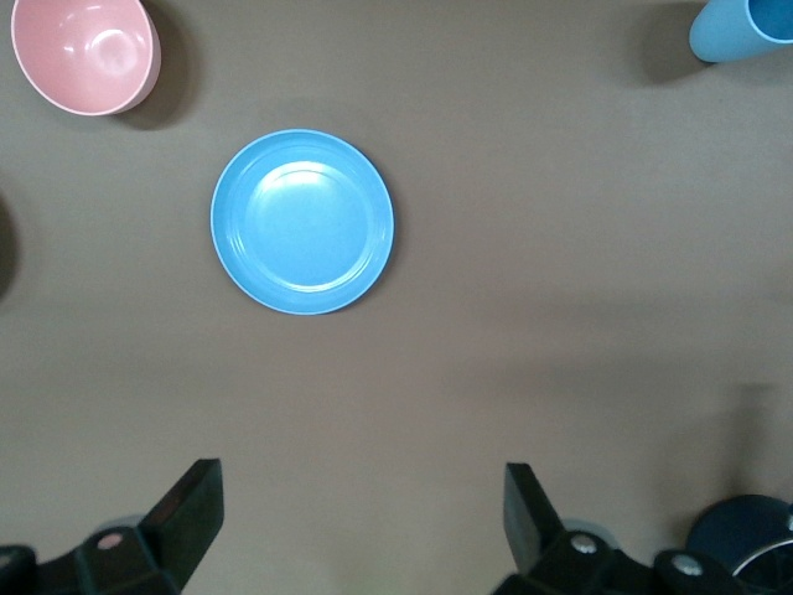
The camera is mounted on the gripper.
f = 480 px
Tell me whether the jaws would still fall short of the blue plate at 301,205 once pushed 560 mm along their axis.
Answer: nope
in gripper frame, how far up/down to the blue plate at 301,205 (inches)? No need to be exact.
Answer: up 5 in
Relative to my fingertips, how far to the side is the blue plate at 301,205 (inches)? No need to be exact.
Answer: left 4 in
